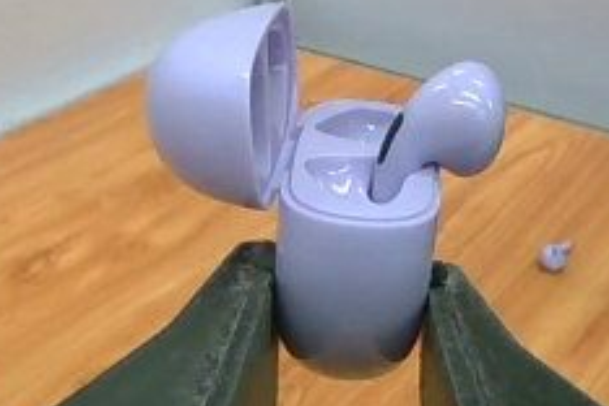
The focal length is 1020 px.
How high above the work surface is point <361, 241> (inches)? 10.8 inches.
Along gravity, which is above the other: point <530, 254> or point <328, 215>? Point <328, 215>.
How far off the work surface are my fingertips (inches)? 9.9 inches.
